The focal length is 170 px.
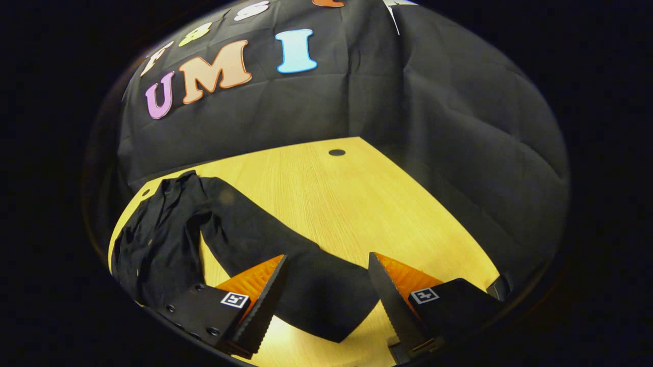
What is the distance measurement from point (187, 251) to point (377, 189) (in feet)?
1.311

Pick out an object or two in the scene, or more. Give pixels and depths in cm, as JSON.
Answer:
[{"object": "sleeve", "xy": [299, 268], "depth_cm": 20.1}, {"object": "wooden table", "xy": [347, 204], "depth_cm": 30.2}]

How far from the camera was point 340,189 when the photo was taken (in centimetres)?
33.9

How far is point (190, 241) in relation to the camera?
0.227m

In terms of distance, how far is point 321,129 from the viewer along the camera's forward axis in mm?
648

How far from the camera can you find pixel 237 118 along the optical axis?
0.572 m

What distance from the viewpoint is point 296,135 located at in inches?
25.81

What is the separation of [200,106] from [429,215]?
942 millimetres

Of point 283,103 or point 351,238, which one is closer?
point 351,238

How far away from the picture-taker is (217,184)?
383mm

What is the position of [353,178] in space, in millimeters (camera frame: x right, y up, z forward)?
(68, 56, 375)

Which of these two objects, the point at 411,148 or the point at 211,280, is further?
the point at 411,148

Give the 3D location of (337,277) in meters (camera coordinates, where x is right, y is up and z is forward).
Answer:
(0.017, -0.110, 0.189)

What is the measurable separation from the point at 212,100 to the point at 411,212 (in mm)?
858

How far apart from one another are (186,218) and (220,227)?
0.322 ft

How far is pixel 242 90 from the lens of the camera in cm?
50.0

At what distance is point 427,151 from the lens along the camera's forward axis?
2.124ft
